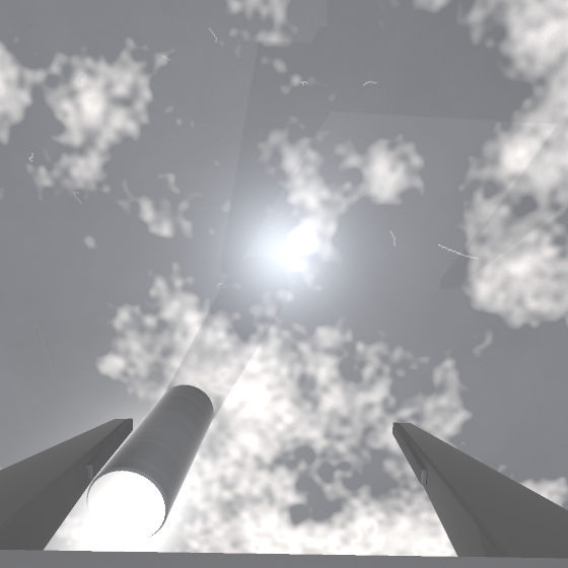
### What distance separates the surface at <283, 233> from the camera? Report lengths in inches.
5.4

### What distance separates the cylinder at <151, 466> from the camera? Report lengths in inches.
4.0

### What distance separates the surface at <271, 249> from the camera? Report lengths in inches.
5.5

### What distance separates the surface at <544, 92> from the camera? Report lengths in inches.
4.9

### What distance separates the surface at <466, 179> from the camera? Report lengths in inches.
5.2

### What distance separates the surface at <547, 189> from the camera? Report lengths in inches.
5.1

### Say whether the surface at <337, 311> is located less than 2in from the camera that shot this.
no

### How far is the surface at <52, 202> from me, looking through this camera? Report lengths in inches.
5.6

